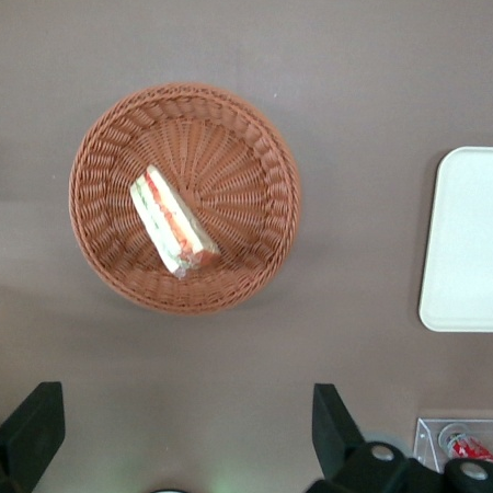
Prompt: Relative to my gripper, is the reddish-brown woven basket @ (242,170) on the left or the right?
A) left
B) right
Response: B)

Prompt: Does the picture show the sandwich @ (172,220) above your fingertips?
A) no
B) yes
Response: B)

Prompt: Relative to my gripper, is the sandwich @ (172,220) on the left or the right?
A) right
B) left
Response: B)

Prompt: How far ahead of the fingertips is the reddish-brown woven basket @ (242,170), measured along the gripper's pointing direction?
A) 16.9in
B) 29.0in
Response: A)

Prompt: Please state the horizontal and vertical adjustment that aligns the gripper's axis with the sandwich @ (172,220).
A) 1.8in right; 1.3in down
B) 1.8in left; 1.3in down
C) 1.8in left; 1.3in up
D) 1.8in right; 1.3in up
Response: C)

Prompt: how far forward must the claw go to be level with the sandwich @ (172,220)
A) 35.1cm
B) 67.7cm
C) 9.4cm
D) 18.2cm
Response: A)

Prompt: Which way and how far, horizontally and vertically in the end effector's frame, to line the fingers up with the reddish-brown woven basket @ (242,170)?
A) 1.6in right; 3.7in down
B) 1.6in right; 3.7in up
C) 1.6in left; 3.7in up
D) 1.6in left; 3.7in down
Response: B)

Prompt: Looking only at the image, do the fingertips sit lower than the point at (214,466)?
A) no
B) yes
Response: A)

